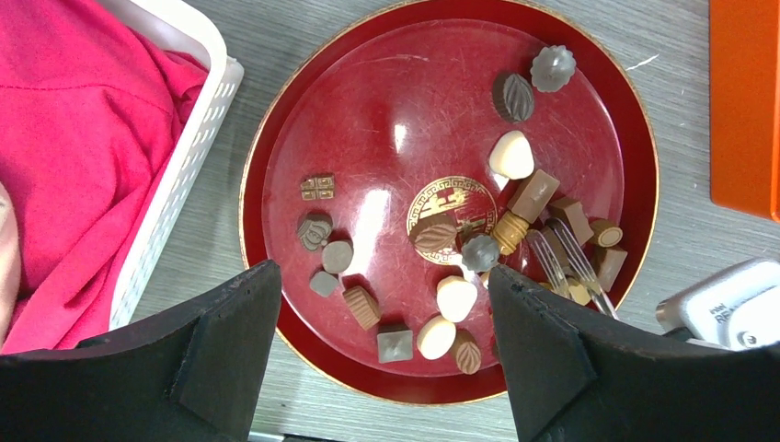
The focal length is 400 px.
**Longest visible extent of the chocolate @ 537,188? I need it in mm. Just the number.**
36

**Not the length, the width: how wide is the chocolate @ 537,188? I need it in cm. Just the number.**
2.5

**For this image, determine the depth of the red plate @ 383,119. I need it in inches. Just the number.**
10.9

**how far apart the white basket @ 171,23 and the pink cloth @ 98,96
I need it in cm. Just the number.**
5.5

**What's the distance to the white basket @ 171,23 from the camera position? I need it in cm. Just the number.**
17.5

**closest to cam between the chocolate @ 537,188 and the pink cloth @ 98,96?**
pink cloth

